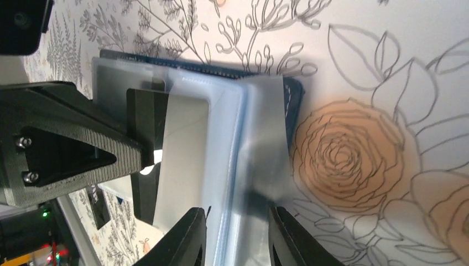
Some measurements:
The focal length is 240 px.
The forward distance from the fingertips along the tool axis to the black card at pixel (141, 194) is 46 mm.
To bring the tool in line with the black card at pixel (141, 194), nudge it left.
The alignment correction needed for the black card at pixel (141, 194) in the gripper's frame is 63 mm left and 27 mm down.
